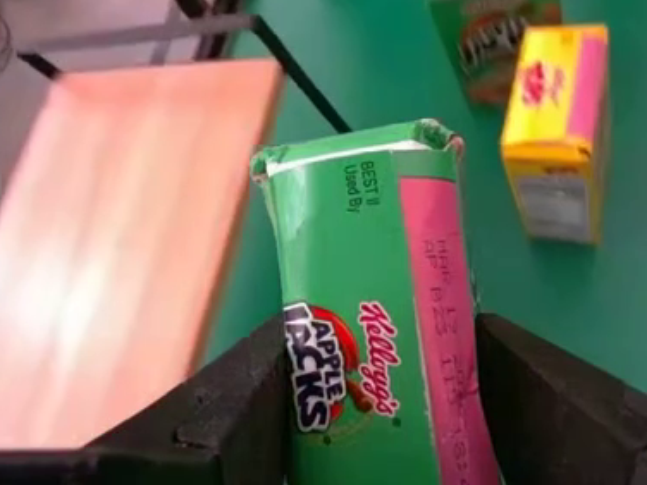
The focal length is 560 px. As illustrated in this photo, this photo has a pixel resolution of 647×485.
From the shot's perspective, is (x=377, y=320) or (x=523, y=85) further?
(x=523, y=85)

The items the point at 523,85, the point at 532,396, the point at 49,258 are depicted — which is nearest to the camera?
the point at 532,396

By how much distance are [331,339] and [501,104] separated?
36.3cm

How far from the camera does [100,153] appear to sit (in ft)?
1.17

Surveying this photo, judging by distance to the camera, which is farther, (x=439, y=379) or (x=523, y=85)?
(x=523, y=85)

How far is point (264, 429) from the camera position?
0.256ft

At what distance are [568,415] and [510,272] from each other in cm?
31.0

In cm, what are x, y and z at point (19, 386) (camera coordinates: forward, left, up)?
(32.0, 17.3, -8.2)

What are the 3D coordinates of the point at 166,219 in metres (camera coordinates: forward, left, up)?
(0.314, 0.088, 0.013)

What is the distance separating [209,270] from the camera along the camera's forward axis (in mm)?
288

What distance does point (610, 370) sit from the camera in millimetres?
323

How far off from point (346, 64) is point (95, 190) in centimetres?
24.9

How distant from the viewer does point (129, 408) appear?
28.1 centimetres

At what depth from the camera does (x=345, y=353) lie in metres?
0.09

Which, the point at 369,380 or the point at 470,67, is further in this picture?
the point at 470,67

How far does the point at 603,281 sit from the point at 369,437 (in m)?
0.30

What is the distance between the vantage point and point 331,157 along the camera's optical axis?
0.302 feet

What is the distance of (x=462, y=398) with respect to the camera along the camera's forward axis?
88 mm

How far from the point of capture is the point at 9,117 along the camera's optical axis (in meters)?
2.30

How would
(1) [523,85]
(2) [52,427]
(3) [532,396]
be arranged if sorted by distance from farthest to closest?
(2) [52,427] → (1) [523,85] → (3) [532,396]

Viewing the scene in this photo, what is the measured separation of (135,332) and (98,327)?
27 millimetres

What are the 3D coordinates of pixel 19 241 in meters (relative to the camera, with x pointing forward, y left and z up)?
(0.362, 0.195, 0.001)

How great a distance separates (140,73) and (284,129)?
0.16 metres
